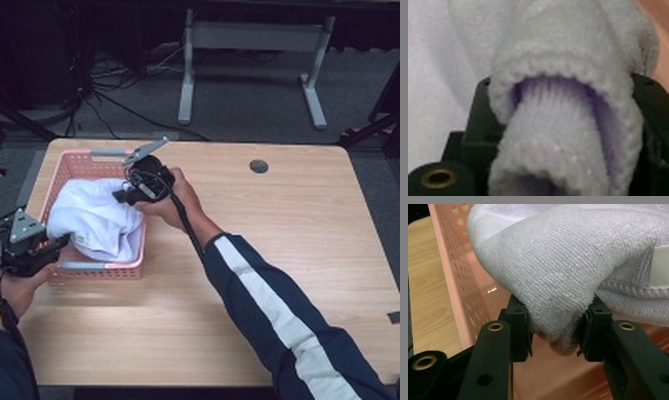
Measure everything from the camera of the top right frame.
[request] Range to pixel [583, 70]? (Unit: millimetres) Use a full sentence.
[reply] Relative to the camera, pixel [583, 70] sits at a depth of 72 mm.
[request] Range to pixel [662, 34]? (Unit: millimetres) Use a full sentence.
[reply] Relative to the camera, pixel [662, 34] sits at a depth of 251 mm.
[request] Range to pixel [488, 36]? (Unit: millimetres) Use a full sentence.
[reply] Relative to the camera, pixel [488, 36] sits at a depth of 121 mm.
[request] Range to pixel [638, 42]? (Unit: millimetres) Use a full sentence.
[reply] Relative to the camera, pixel [638, 42] sits at a depth of 121 mm.
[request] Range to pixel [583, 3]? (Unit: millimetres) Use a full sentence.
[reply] Relative to the camera, pixel [583, 3] sits at a depth of 90 mm.
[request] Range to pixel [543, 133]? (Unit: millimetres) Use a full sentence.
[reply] Relative to the camera, pixel [543, 133] sits at a depth of 67 mm.
